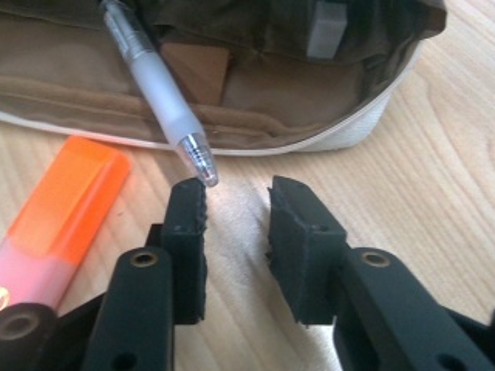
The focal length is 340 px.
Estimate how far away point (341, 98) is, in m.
0.120
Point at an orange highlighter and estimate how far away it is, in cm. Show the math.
Pixel: (31, 266)
Edges: (0, 247), (64, 290)
Size in pixels = sqrt((64 - 0)**2 + (290 - 247)**2) = 77 px
Actual size ~ 2.4 cm
Distance from the camera = focal length * actual size / size in pixels = 340 * 2.4 / 77 = 10.6 cm
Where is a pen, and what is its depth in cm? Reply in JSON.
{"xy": [175, 116], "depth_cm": 9.2}
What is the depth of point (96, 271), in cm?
11.0
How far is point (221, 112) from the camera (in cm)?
11.8
